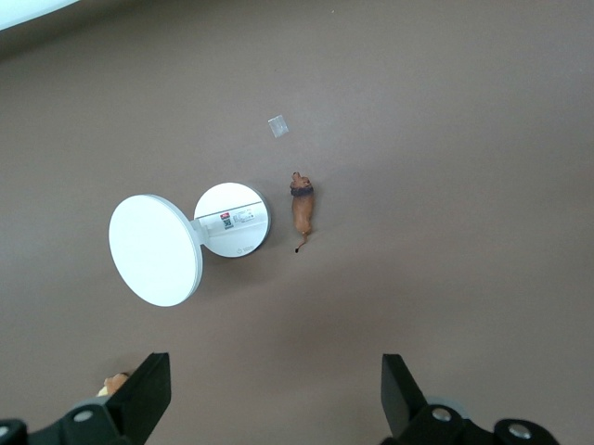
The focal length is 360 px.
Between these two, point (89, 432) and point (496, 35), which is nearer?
point (89, 432)

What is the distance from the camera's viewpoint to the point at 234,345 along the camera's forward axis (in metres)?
0.616

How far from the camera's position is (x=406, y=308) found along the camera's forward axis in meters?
0.595

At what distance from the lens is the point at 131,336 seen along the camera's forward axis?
62.4 centimetres

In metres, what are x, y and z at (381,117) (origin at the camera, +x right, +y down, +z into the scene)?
(0.129, -0.172, 0.564)

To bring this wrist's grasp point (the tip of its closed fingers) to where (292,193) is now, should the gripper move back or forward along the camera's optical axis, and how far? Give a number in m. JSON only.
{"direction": "forward", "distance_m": 0.363}

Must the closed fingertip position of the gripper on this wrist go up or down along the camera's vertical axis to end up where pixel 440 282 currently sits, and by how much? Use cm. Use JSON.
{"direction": "down", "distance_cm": 2.9}

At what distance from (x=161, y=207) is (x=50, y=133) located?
0.401 meters

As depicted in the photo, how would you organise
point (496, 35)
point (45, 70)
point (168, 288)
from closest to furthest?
point (168, 288) → point (496, 35) → point (45, 70)

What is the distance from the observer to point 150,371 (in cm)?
13.2

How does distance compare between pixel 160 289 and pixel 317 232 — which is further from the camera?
pixel 317 232

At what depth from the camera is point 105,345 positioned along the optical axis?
2.061 ft

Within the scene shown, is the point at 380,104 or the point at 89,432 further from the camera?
the point at 380,104

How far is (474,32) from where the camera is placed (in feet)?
1.782

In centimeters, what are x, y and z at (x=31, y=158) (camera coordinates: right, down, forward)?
(-45.1, -11.4, 59.8)

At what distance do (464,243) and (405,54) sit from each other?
1.025ft

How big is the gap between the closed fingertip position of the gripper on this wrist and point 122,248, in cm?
27.9

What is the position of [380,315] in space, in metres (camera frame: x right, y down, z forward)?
(0.135, 0.149, 0.598)

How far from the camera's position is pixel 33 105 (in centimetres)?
58.8

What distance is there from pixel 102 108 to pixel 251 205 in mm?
295

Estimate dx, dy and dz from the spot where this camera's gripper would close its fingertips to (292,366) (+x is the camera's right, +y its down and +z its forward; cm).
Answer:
(-0.2, 17.8, 45.1)

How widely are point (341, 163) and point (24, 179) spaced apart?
0.532 metres

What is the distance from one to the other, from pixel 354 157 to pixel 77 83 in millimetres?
465

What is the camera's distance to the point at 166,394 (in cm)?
14.8

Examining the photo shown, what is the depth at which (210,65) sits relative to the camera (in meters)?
0.567

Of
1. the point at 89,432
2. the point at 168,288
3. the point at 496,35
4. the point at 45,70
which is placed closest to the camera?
the point at 89,432

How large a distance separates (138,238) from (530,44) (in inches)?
24.24
